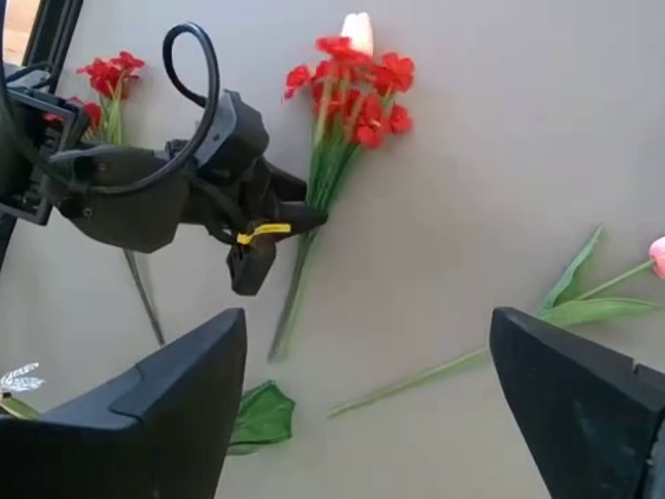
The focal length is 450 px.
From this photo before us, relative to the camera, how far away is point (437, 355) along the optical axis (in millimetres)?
389

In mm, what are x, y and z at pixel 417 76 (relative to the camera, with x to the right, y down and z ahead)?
(80, -161, 418)

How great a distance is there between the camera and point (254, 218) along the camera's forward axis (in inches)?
14.72

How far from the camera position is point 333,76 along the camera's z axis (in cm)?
41.7

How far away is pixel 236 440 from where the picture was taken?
1.388 feet

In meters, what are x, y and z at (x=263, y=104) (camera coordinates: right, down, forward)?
(-0.073, -0.155, 0.481)

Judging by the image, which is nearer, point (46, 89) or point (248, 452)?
point (248, 452)

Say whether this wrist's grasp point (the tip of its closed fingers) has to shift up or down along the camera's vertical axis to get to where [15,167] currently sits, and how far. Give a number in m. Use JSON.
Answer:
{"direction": "up", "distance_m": 0.071}

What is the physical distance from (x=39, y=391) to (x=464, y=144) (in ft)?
1.97

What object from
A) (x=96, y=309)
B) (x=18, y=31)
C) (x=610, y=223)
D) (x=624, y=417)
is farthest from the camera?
(x=18, y=31)

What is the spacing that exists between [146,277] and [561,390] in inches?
20.34

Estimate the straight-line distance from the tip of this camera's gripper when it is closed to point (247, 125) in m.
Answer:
0.27

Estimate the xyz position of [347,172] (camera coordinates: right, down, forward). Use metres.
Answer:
(0.014, -0.075, 0.437)

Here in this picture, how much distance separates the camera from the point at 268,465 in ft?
1.47

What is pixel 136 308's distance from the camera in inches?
20.80

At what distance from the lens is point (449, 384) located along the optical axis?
383mm

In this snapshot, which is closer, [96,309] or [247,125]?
[247,125]

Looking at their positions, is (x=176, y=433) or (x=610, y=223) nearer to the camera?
(x=176, y=433)

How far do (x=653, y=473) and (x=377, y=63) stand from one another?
0.42m

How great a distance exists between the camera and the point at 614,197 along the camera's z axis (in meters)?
0.35

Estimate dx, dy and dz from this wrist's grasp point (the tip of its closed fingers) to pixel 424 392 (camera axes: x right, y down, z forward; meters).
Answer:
(0.069, 0.106, 0.282)

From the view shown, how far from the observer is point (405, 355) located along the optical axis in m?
0.40

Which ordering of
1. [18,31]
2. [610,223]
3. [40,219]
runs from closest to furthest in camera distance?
1. [40,219]
2. [610,223]
3. [18,31]

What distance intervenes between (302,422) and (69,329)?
1.108ft

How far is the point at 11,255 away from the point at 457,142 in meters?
0.60

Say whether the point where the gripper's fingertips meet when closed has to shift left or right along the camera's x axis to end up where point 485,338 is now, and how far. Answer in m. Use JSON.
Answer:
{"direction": "right", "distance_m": 0.117}

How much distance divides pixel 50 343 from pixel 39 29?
1.400ft
